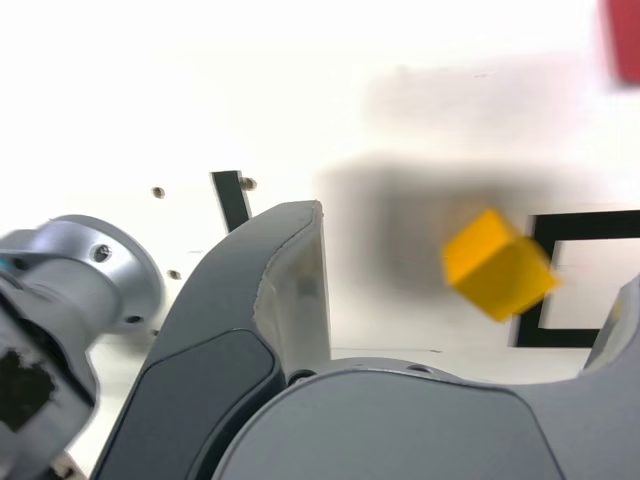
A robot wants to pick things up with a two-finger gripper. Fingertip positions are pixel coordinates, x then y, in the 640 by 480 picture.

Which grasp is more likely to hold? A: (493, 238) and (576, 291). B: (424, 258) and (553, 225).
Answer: B

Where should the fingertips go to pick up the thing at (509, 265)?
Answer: [[446, 292], [534, 201]]

